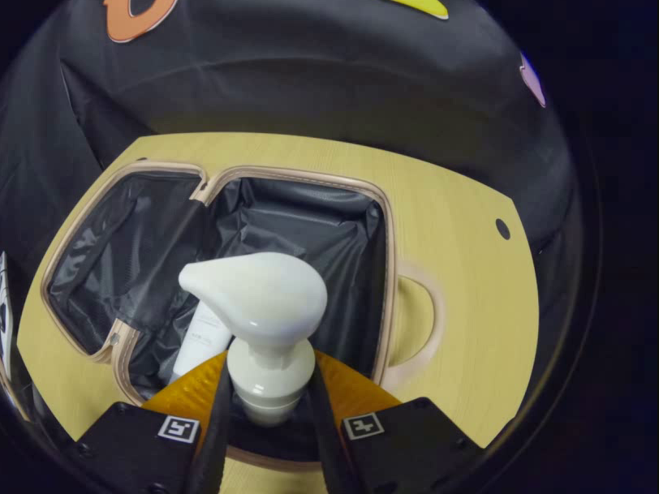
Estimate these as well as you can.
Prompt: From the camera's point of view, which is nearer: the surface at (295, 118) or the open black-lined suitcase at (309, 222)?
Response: open black-lined suitcase at (309, 222)

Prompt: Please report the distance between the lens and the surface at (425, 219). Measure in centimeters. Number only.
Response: 38.5

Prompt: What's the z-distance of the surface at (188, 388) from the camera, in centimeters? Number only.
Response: 8.5

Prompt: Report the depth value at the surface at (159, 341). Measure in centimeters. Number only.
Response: 20.9

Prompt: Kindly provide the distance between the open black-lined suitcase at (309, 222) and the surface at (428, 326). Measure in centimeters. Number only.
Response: 22.1

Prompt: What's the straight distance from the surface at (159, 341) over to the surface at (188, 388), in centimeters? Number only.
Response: 17.6

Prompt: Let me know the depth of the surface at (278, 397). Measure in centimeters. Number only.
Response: 9.6

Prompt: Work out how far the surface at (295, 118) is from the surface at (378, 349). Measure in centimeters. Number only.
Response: 49.6

